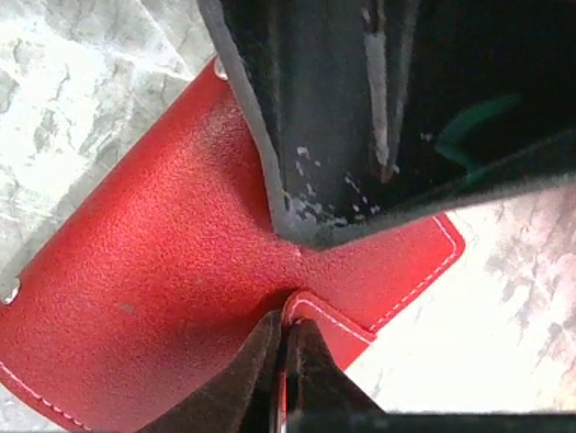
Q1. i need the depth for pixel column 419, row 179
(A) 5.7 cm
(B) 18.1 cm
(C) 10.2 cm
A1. (C) 10.2 cm

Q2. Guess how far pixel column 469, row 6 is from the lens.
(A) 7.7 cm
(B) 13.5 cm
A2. (A) 7.7 cm

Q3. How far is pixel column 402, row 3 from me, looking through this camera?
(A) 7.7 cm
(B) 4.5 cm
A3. (A) 7.7 cm

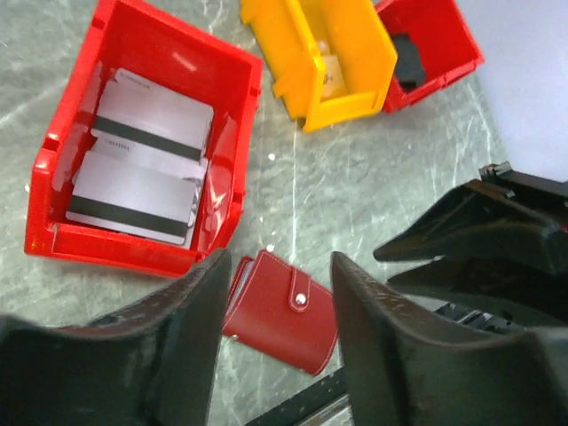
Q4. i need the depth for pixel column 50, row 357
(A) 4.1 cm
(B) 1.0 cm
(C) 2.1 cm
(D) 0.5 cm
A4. (A) 4.1 cm

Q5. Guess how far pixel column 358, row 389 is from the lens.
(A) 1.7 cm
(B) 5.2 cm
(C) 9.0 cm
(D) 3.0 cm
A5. (C) 9.0 cm

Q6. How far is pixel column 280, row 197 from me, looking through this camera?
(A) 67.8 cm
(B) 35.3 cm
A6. (B) 35.3 cm

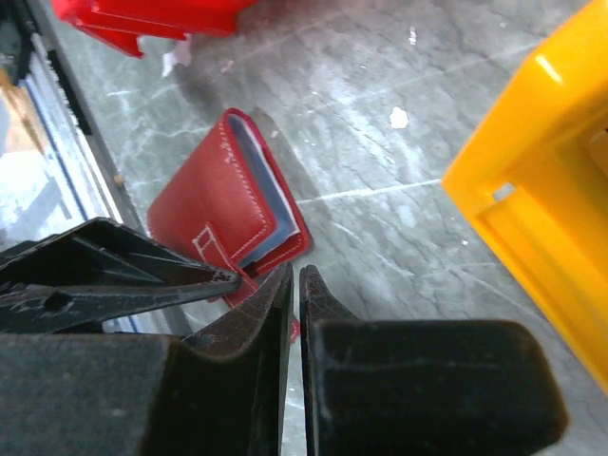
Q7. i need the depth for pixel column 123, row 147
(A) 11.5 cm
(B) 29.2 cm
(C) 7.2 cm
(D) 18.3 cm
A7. (B) 29.2 cm

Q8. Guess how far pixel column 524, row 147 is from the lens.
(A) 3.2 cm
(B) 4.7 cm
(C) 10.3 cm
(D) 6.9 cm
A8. (D) 6.9 cm

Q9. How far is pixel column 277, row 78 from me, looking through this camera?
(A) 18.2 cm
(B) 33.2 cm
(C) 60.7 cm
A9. (A) 18.2 cm

